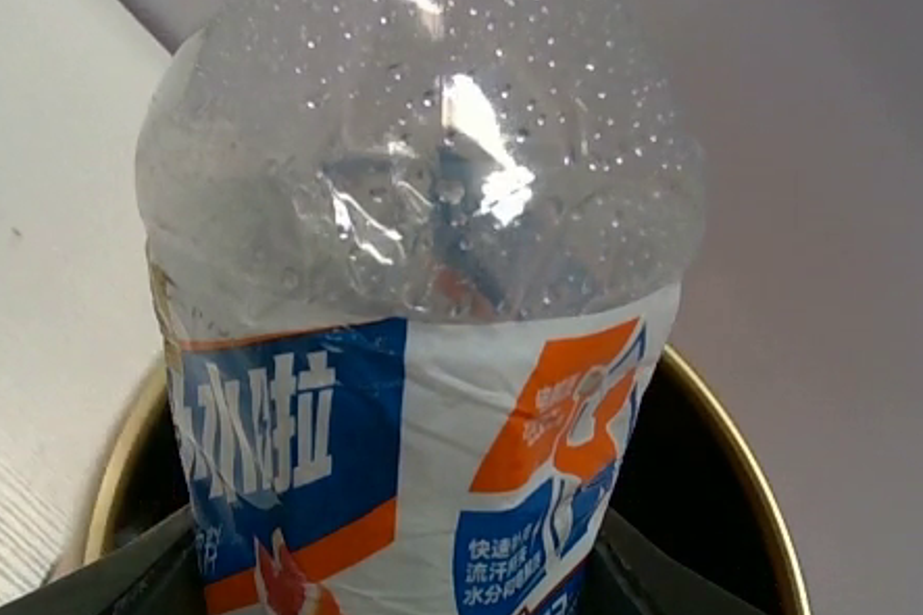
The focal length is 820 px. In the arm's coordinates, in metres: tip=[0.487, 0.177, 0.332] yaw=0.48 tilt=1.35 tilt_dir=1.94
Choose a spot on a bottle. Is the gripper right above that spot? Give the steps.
Bottle: at (419, 317)
Spot straight below the gripper: (405, 503)
Error right in the picture ≈ -0.027 m
Error up in the picture ≈ -0.002 m
Picture right, in the arm's axes = (cos(yaw), sin(yaw)) = (cos(0.48), sin(0.48)) = (0.887, 0.462)
Picture up, in the arm's axes = (-sin(yaw), cos(yaw)) = (-0.462, 0.887)
Move = error right · picture right + error up · picture up = -0.027 · (0.887, 0.462) + (-0.002) · (-0.462, 0.887) = (-0.023, -0.014) m
New position = tip + move = (0.487, 0.177) + (-0.023, -0.014) = (0.464, 0.163) m
Length of the move = √((-0.023)² + (-0.014)²) = 0.027 m
Lined up (within 0.02 m)? 0.027 ≥ 0.02, so no
